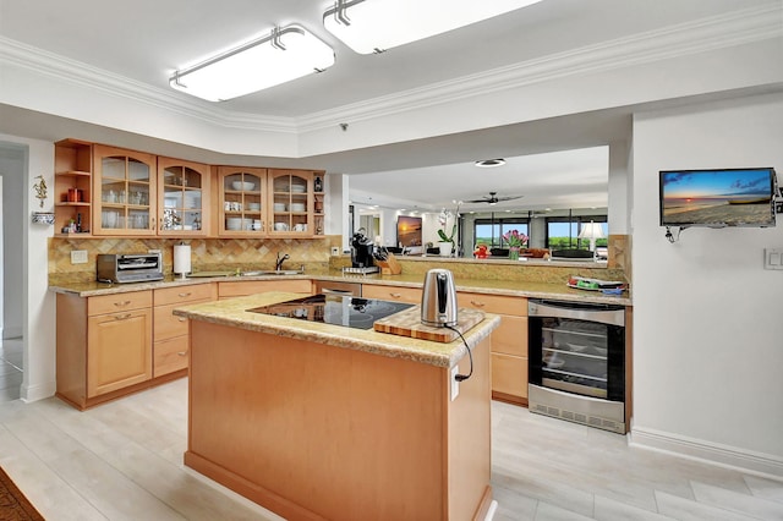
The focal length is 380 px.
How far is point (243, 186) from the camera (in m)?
4.078
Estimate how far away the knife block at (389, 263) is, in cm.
410.9
